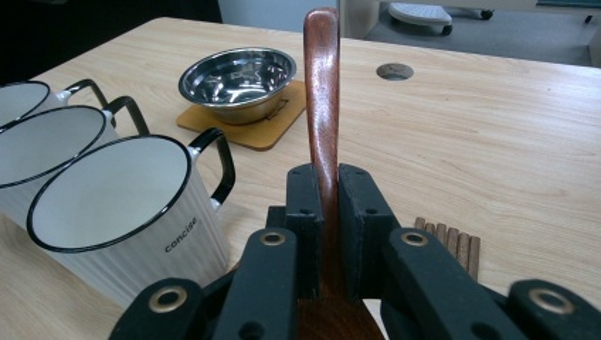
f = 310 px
- I'm wondering whether the bowl is less wide than 69 mm. Reply YES or NO.
- NO.
- When you look at this picture and think about how far things are from the camera, which would you say is nearer, the bowl or the white ribbed mug at (x=122, y=218)? Reply in plain English.
- The white ribbed mug is closest.
